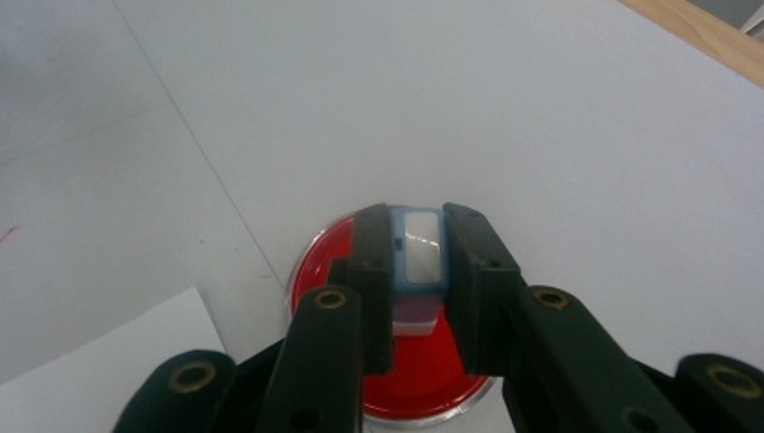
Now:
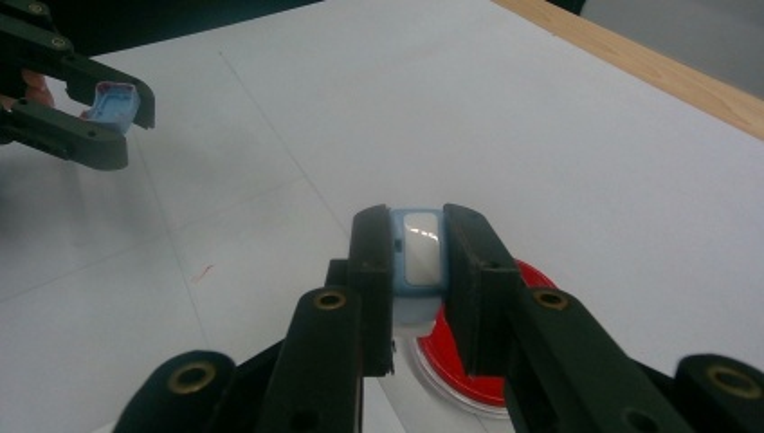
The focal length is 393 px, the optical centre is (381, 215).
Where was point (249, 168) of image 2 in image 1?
[92, 89]
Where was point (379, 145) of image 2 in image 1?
[276, 61]
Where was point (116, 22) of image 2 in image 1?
out of view
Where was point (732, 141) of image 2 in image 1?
[702, 69]
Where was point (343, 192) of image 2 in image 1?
[220, 123]
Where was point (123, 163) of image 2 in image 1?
moved
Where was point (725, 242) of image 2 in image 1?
[686, 189]
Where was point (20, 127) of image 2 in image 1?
moved
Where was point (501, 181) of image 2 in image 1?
[430, 111]
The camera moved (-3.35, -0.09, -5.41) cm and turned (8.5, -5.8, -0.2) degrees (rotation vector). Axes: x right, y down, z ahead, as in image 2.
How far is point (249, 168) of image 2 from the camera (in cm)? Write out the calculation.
In image 1: (92, 89)
Lens distortion: small
With the camera's turn undone = (92, 89) rotated by (-8.5, 5.8, 0.2) degrees = (158, 156)
Shift in x = 158 - 249 = -91 px
Pixels from centre = 158 - 381 = -223 px
Depth = (focal length * move right - pixels from centre * move ahead) / shift = (393 * (-3.35) - (-223) * (-5.41)) / (-91) = (-1316.55 - 1206.43) / (-91) = -2522.98 / (-91) = 27.7 cm
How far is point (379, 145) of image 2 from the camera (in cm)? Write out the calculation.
In image 1: (276, 61)
Lens distortion: small
With the camera's turn undone = (276, 61) rotated by (-8.5, 5.8, 0.2) degrees = (322, 127)
Shift in x = 322 - 379 = -57 px
Pixels from centre = 322 - 381 = -59 px
Depth = (focal length * move right - pixels from centre * move ahead) / shift = (393 * (-3.35) - (-59) * (-5.41)) / (-57) = (-1316.55 - 319.19) / (-57) = -1635.74 / (-57) = 28.7 cm
